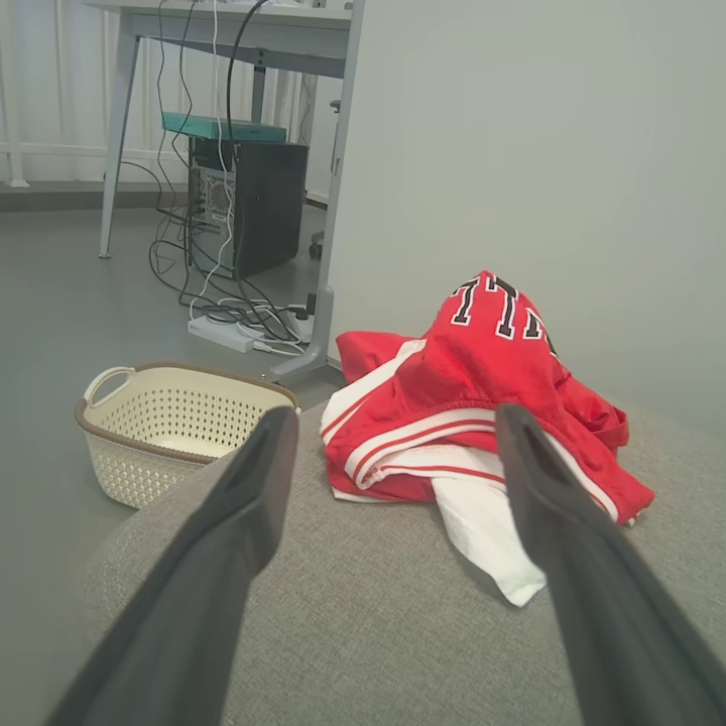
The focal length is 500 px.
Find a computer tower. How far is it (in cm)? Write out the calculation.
Pixel: (263, 174)
Opposite edges: (243, 277), (250, 142)
Size in pixels = √((250 − 243)² + (277 − 142)²) = 135 px
Actual size ≈ 42.5 cm
Distance = focal length × actual size / size in pixels = 500 × 42.5 / 135 = 157.4 cm
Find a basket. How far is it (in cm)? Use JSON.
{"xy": [177, 416], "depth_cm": 87.0}
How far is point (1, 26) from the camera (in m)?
1.648
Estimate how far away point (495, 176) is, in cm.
80.6
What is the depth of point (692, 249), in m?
0.695
